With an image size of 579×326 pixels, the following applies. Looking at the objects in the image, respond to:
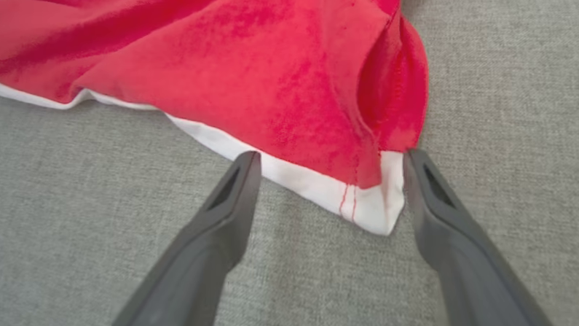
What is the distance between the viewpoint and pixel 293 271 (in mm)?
114

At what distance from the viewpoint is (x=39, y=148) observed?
0.631ft

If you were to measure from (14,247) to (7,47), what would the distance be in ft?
0.332

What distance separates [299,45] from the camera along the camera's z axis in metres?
0.150

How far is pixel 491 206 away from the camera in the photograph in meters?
0.101

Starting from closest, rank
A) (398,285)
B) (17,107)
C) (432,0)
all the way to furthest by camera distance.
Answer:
(398,285)
(432,0)
(17,107)

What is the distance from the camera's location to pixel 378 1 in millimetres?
139

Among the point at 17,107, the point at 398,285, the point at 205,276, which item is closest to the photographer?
the point at 205,276

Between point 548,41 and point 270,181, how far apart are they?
120 millimetres

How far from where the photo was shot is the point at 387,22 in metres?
0.111

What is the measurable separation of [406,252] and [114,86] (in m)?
0.144

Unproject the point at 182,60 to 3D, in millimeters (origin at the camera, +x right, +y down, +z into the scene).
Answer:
(-45, -44, 162)

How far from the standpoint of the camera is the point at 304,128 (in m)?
0.135

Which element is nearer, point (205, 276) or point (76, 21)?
point (205, 276)

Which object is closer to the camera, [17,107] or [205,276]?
[205,276]

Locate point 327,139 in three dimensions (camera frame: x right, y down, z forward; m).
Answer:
(0.014, -0.009, 0.130)

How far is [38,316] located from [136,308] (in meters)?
0.104

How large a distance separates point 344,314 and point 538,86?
0.336ft

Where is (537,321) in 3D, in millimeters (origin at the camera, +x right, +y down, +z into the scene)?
(43, 28, 57)

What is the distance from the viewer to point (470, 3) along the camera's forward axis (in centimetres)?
14.6

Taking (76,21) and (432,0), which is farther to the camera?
(76,21)

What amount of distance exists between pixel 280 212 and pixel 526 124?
0.293 ft

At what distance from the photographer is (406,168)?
105 mm
